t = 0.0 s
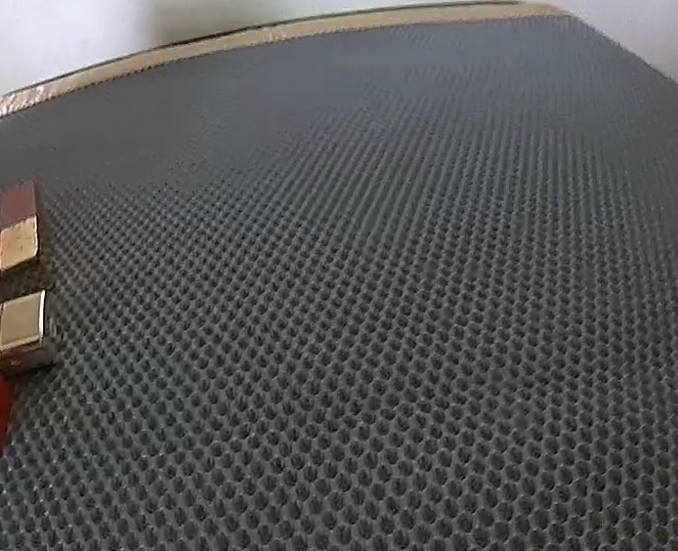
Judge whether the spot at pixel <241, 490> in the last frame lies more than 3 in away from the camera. Yep
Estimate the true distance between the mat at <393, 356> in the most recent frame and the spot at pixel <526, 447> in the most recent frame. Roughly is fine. 2 in
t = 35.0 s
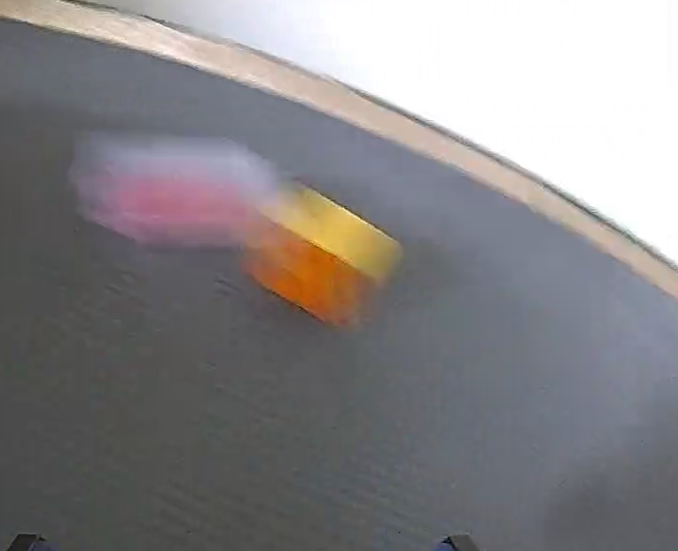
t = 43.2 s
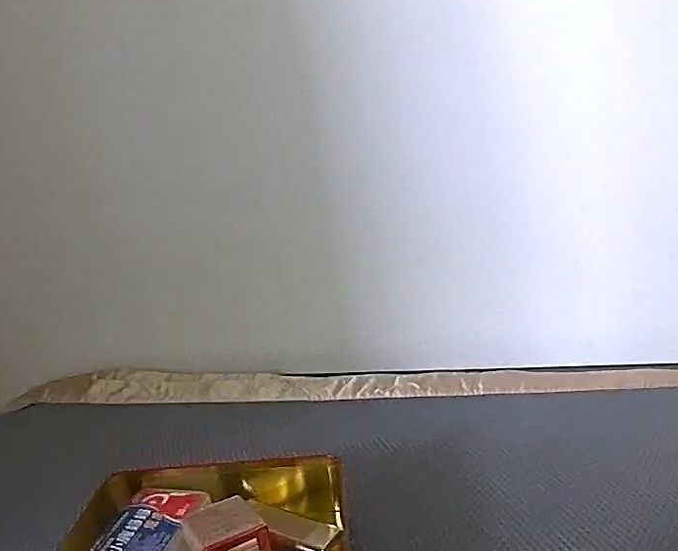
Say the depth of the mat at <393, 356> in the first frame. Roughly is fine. 8 in
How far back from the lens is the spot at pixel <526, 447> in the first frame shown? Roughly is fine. 7 in
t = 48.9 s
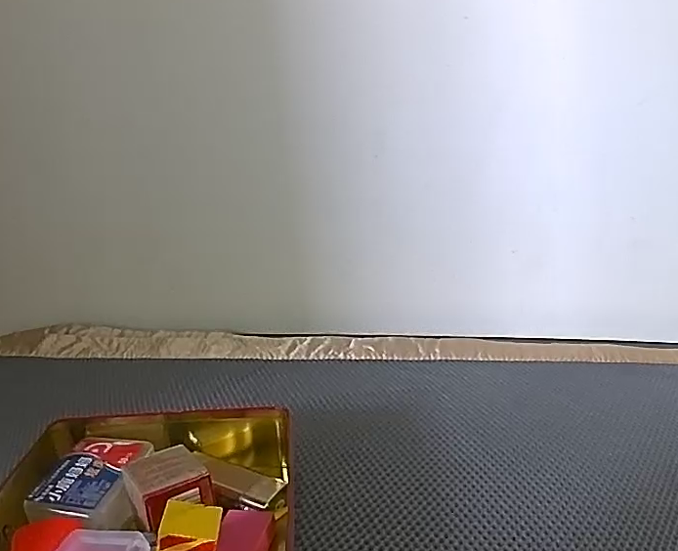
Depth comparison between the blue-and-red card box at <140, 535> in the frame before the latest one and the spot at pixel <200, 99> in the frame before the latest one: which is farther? The spot at pixel <200, 99> in the frame before the latest one
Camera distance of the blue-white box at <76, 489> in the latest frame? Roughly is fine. 12 in
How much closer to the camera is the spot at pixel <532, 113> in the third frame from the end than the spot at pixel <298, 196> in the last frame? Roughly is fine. 9 in
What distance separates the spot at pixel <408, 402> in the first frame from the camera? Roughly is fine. 7 in
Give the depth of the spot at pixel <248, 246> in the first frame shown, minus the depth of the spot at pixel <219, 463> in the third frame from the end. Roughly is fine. 3 in
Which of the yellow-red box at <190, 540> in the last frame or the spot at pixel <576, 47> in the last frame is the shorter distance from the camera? The yellow-red box at <190, 540> in the last frame
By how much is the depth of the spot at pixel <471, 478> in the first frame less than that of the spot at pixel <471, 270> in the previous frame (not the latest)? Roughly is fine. 19 in
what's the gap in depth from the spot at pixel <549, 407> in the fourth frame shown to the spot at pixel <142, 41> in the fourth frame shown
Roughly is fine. 6 in
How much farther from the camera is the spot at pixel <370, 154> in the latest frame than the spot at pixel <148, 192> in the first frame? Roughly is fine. 13 in
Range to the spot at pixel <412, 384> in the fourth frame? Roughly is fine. 21 in
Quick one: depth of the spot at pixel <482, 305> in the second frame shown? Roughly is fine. 11 in
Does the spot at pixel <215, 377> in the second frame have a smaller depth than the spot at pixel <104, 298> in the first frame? Yep
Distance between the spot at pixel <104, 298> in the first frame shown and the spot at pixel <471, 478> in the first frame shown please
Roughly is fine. 6 in
